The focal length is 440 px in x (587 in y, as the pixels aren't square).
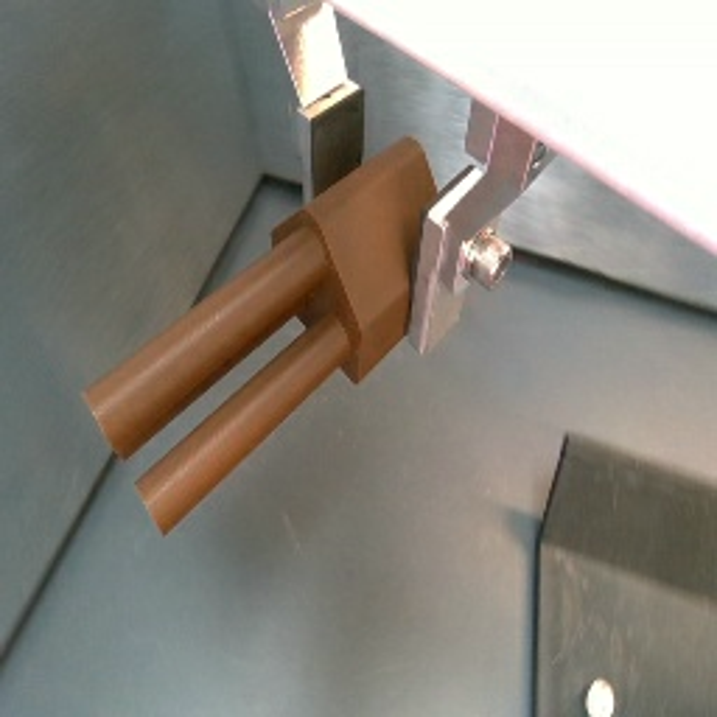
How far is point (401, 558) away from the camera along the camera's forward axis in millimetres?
203

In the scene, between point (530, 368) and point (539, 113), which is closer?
point (539, 113)

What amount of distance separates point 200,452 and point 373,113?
24.5cm

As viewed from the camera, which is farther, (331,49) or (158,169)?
(158,169)

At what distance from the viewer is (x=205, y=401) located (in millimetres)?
236

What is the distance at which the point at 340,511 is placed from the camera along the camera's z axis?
0.696ft

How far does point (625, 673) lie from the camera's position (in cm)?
17.9

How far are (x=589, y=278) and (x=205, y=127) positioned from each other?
0.26 m

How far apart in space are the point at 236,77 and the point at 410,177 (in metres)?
0.23

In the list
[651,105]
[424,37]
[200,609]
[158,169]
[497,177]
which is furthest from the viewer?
[158,169]

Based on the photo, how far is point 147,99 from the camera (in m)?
0.25

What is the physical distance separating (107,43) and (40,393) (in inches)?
5.79

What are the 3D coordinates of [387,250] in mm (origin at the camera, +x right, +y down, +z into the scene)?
(11, -24, 127)

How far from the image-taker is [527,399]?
0.25 meters

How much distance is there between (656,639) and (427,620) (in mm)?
97

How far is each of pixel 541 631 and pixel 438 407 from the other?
3.71 inches

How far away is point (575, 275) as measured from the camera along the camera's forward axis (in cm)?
29.5

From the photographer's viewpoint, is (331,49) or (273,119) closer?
(331,49)

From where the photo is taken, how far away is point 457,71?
0.260 ft

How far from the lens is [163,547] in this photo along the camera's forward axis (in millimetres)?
200

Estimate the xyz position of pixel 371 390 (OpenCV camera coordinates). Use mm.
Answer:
(12, 12, 245)

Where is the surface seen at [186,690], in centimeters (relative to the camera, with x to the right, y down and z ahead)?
(-6.6, 9.9, 17.5)

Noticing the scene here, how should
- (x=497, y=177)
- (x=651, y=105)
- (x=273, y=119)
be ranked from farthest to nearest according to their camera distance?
(x=273, y=119), (x=497, y=177), (x=651, y=105)
